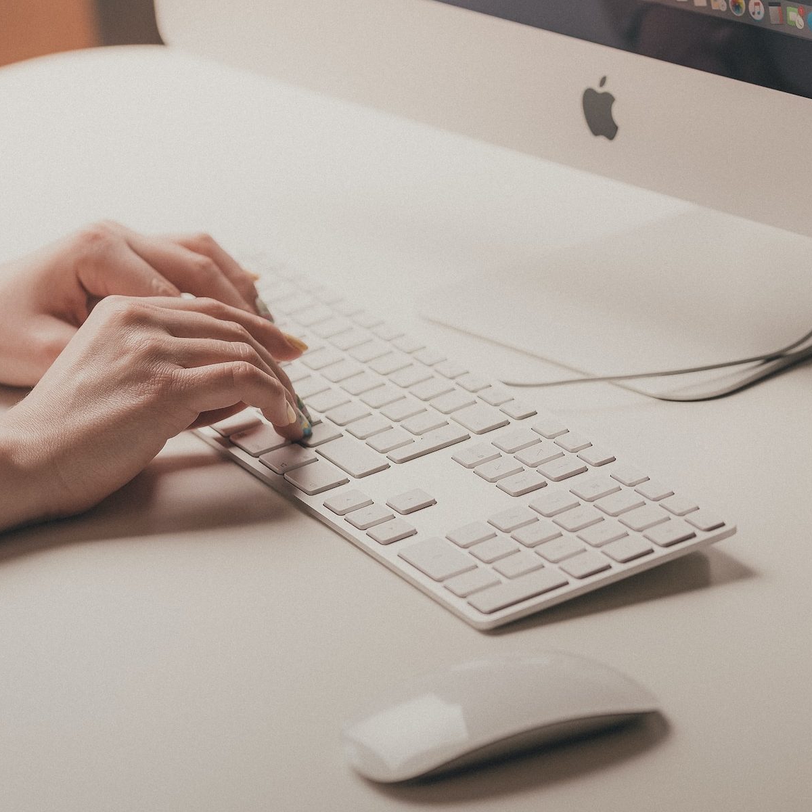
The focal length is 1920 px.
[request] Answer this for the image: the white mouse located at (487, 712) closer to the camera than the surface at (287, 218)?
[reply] yes
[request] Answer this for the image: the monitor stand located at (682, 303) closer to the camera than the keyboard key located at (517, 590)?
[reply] no
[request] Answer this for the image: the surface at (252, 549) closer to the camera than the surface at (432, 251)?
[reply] yes
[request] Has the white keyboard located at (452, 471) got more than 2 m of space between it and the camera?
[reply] no
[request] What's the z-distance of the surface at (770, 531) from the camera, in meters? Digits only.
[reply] 0.801
